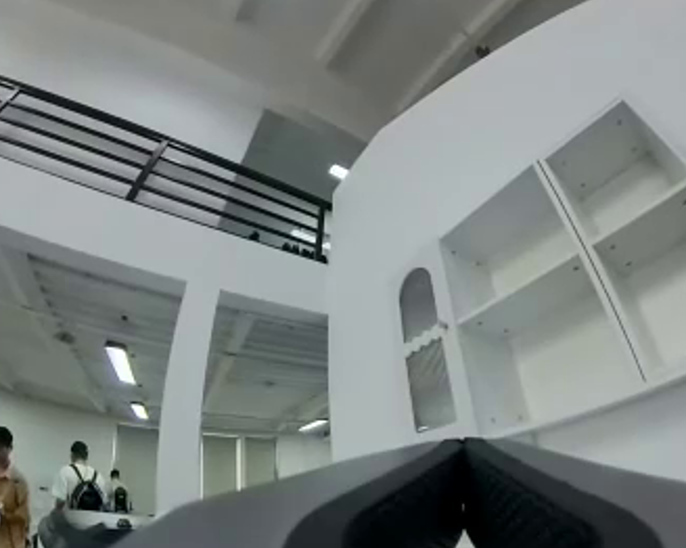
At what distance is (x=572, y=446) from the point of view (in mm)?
622

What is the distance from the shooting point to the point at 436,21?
376.8cm

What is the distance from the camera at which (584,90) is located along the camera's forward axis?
2.950 feet

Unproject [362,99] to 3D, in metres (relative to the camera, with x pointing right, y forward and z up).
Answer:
(0.171, 4.707, 2.704)

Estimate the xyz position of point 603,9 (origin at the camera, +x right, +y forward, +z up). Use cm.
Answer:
(106.1, 88.6, 130.2)

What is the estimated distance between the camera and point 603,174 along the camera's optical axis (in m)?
0.692

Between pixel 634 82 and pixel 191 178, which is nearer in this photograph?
pixel 634 82

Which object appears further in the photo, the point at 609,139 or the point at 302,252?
the point at 302,252

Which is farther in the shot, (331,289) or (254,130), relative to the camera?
(254,130)

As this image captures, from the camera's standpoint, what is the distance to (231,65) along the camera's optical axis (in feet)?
11.637

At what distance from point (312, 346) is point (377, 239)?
1582 mm

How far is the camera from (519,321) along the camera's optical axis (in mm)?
815

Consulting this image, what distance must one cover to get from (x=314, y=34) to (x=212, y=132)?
7.040 feet

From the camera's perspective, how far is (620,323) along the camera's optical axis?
0.422 m

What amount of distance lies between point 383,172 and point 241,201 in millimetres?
1272

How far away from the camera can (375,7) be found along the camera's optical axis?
3753 mm

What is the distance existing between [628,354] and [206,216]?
2.827 meters

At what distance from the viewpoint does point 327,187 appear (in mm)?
4889

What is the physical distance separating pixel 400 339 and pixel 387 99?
489.1 centimetres

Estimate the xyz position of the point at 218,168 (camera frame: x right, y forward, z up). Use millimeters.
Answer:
(-1146, 2920, 929)

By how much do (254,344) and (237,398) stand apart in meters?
2.011

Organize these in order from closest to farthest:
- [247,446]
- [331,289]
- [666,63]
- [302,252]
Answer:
[666,63] < [331,289] < [302,252] < [247,446]

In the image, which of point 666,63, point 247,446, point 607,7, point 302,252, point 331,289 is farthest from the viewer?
point 247,446
